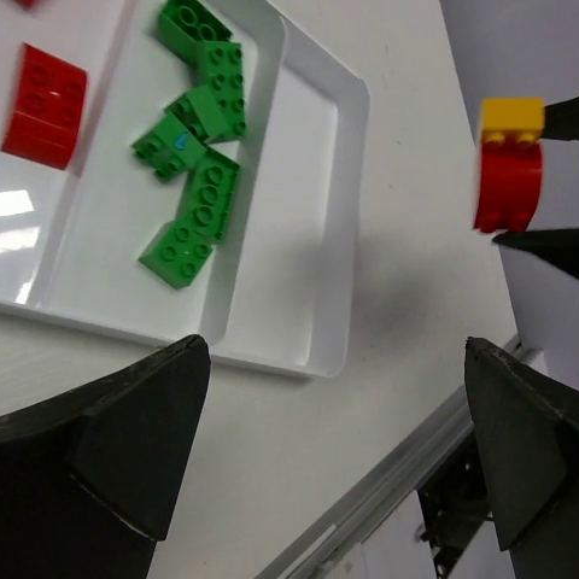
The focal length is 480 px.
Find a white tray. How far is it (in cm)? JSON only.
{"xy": [62, 238], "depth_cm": 26.7}
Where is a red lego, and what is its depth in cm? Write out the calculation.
Location: (42, 133)
Edges: (35, 160), (58, 59)
Size in the image = sqrt((58 - 35)^2 + (160 - 59)^2) = 104 px
Actual size ≈ 5.7 cm
Depth = focal length * actual size / size in the image = 480 * 5.7 / 104 = 26.3 cm
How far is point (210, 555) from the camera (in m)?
0.32
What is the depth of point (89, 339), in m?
0.28
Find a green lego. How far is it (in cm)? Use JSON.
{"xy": [169, 147], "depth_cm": 28.9}
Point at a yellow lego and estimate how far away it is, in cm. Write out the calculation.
Location: (518, 120)
Edges: (480, 122), (543, 122)
Size in the image = 543 - 480 = 63 px
Actual size ≈ 3.2 cm
Depth = focal length * actual size / size in the image = 480 * 3.2 / 63 = 24.4 cm
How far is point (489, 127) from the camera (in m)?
0.24
